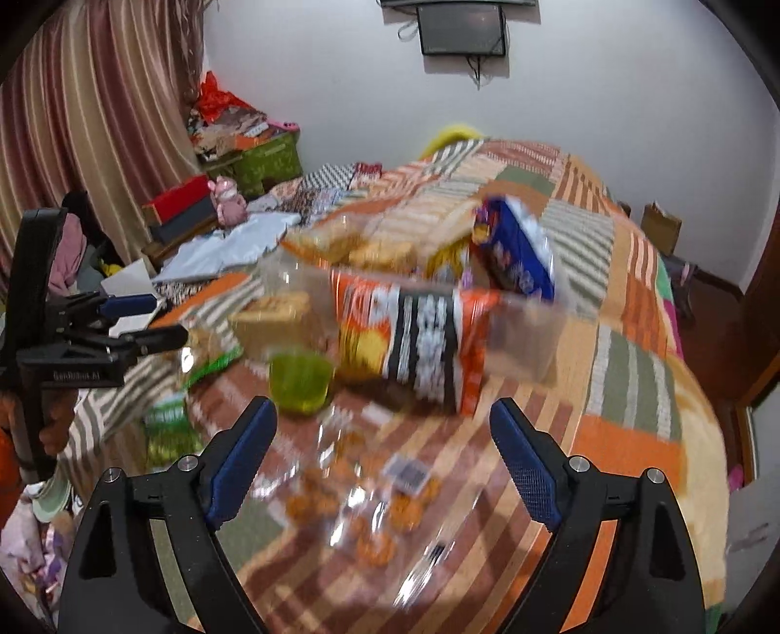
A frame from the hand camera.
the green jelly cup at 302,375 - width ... 4 centimetres
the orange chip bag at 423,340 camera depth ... 18 centimetres
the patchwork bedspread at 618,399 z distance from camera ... 18 centimetres
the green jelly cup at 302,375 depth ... 21 centimetres
